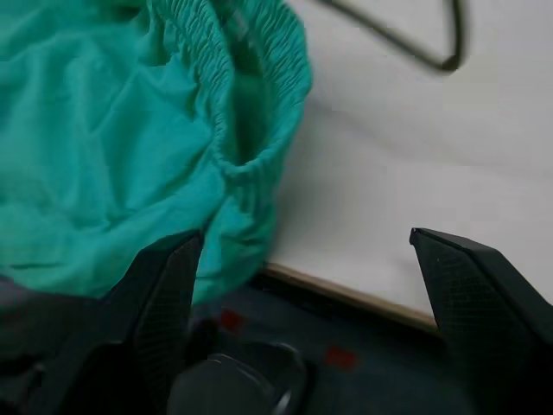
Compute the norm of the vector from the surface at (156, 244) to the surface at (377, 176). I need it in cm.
11 cm

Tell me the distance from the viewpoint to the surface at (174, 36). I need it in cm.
16 cm

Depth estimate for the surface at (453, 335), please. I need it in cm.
8 cm

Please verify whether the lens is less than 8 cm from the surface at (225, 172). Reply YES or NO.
NO

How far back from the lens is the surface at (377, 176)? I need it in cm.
16 cm

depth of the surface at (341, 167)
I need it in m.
0.16 m

